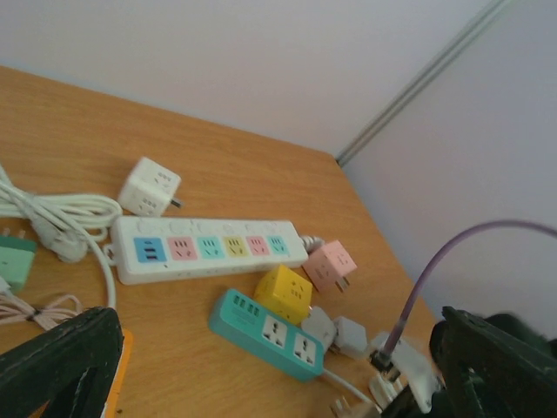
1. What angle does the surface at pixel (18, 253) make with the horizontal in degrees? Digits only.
3
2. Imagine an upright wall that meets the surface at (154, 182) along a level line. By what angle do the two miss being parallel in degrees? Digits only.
88
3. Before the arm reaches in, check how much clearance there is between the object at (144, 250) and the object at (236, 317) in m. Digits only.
0.030
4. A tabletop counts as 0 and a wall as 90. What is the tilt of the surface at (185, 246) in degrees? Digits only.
0
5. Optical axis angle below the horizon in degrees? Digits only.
33
